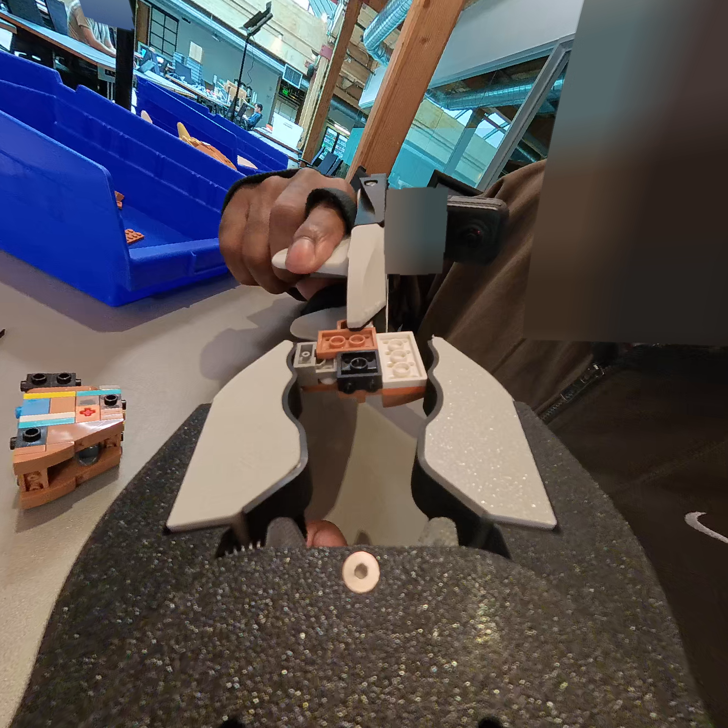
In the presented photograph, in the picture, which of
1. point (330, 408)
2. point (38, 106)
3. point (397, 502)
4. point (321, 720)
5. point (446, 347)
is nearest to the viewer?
point (321, 720)

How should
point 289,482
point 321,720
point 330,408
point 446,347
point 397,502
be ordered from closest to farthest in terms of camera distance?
1. point 321,720
2. point 289,482
3. point 446,347
4. point 397,502
5. point 330,408

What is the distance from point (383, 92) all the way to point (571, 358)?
68.10 inches

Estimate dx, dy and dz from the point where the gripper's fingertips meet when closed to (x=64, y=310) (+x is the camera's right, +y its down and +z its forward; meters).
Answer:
(-0.213, -0.029, 0.073)

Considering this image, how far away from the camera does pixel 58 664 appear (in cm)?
4.4

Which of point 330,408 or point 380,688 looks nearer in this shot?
point 380,688

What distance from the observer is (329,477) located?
0.205m

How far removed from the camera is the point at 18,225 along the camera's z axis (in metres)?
0.219

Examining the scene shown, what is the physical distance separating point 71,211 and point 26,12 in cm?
500.5

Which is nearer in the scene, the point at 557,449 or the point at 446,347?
the point at 557,449

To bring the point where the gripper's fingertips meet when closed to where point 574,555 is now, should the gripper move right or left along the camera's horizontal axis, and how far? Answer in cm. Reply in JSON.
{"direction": "right", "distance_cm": 3.9}

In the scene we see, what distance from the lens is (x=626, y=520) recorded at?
0.580 feet

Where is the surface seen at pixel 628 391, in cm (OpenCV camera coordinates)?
(16.7, 1.7, 19.3)

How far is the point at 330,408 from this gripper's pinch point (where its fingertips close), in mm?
129

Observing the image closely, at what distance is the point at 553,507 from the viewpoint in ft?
0.207

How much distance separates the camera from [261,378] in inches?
3.99

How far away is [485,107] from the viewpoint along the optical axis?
3.995m

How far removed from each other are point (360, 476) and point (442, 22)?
6.295 feet

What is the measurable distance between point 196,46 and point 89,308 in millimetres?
7044

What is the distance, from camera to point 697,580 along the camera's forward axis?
15.0 cm

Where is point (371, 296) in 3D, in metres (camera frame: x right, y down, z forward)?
(0.003, -0.029, 0.131)

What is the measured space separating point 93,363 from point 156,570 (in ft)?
0.650

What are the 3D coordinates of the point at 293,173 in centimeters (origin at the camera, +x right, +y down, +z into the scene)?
(-4.6, -12.5, 20.0)

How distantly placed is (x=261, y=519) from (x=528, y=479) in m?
0.060

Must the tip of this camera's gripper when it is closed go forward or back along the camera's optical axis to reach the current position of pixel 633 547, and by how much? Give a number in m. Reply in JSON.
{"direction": "back", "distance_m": 0.088}

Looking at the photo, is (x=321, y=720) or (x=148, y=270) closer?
(x=321, y=720)

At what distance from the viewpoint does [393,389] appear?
0.355 ft
